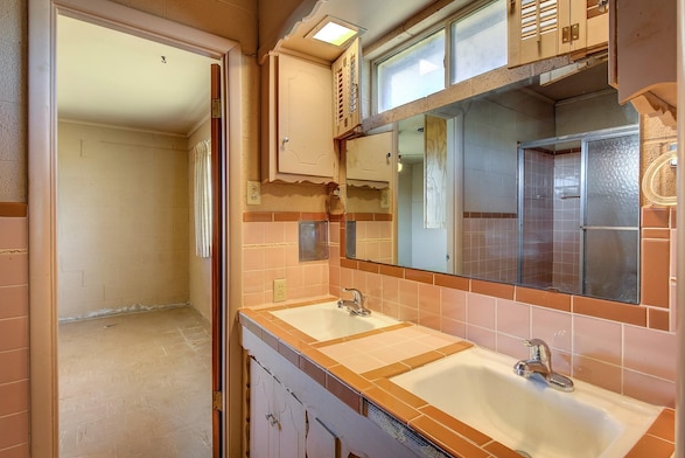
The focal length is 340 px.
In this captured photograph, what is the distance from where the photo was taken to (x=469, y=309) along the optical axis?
3.85 feet

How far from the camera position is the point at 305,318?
1642mm

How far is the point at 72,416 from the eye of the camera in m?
2.17

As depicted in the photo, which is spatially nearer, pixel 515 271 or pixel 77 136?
pixel 515 271

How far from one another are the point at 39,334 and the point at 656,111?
1806 mm

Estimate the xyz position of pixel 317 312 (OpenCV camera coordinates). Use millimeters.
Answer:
(-120, 407, 1690)

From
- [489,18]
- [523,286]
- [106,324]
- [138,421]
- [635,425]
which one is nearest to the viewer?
[635,425]

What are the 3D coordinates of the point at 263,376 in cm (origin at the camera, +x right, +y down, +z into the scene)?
(-33, 61, 144)

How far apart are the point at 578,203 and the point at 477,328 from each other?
490mm

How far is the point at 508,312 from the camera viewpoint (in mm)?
1067

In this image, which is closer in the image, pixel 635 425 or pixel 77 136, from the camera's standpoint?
pixel 635 425

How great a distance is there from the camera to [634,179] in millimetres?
861

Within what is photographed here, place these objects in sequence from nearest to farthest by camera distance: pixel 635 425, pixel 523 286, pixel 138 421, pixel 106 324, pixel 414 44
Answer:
1. pixel 635 425
2. pixel 523 286
3. pixel 414 44
4. pixel 138 421
5. pixel 106 324

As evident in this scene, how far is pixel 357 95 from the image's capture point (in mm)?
1608

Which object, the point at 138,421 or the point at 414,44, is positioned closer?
the point at 414,44

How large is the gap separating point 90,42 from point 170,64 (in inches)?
20.3

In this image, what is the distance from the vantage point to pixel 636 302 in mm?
836

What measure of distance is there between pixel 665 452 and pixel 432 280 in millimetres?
750

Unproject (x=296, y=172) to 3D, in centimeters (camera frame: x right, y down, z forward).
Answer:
(-22, -28, 166)

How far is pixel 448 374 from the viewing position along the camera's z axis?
99 centimetres

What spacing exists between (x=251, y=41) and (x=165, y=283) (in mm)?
3895

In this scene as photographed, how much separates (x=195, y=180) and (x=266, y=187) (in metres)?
2.89

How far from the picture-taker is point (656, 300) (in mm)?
802
